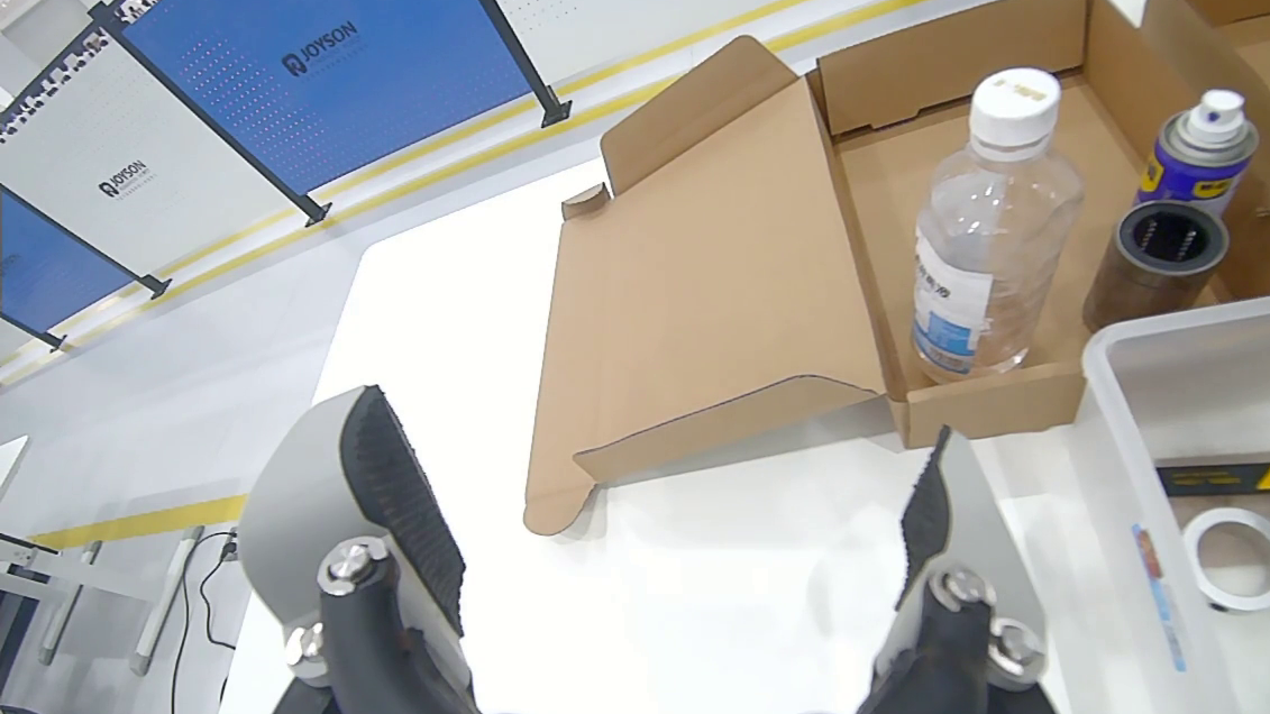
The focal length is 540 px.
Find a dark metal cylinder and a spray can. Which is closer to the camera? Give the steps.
Dark metal cylinder: pixel (1165, 250), depth ≈ 27.2 cm
Spray can: pixel (1205, 147), depth ≈ 24.7 cm
Depths: 24.7 < 27.2
Answer: spray can
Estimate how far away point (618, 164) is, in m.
0.508
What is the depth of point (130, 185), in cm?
249.8
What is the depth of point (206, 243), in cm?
287.9
